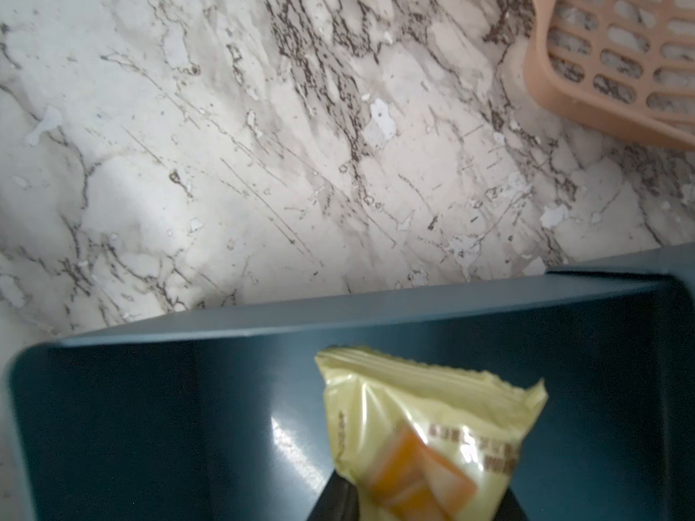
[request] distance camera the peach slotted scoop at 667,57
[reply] The depth is 14.0 cm.
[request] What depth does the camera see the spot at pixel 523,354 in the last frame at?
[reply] The spot at pixel 523,354 in the last frame sits about 13.8 cm away.
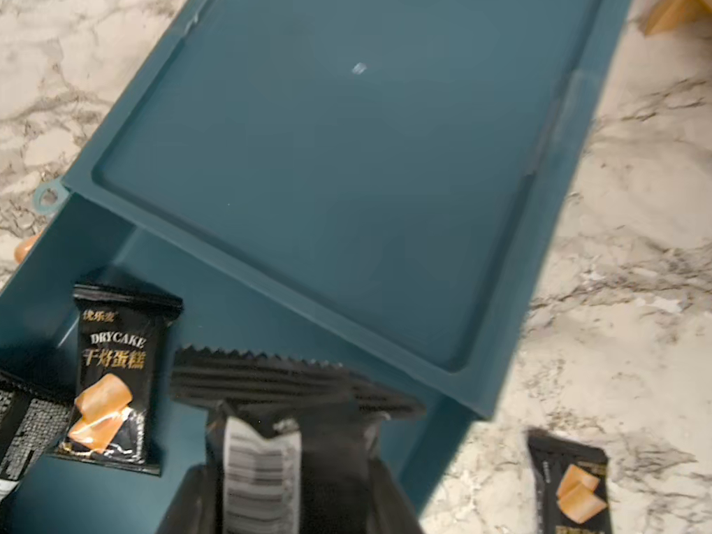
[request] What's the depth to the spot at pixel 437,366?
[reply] Approximately 16.9 cm.
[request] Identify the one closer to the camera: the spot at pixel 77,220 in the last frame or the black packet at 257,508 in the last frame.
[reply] The black packet at 257,508 in the last frame, I think.
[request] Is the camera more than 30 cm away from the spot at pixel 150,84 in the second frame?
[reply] Nope
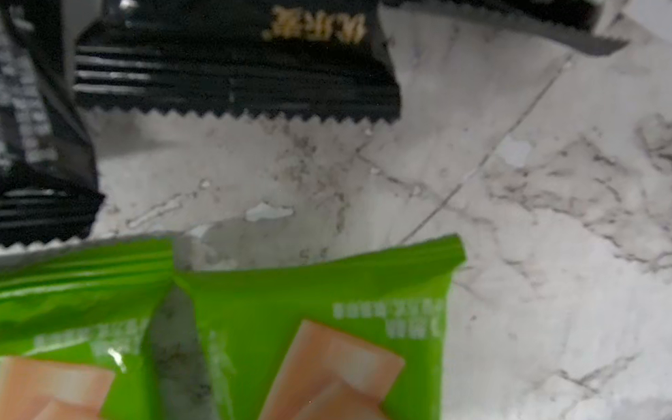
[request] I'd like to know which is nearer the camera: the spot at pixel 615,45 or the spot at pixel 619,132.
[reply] Closer: the spot at pixel 615,45
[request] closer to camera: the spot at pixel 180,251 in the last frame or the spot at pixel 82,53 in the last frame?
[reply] the spot at pixel 82,53 in the last frame
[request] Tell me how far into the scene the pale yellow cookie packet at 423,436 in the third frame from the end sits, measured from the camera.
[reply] The camera is 7.0 cm from the pale yellow cookie packet at 423,436 in the third frame from the end.
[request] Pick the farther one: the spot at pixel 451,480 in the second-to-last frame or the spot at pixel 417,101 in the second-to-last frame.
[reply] My answer is the spot at pixel 451,480 in the second-to-last frame.
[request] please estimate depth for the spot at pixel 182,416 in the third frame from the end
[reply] It's roughly 13.6 cm from the lens.
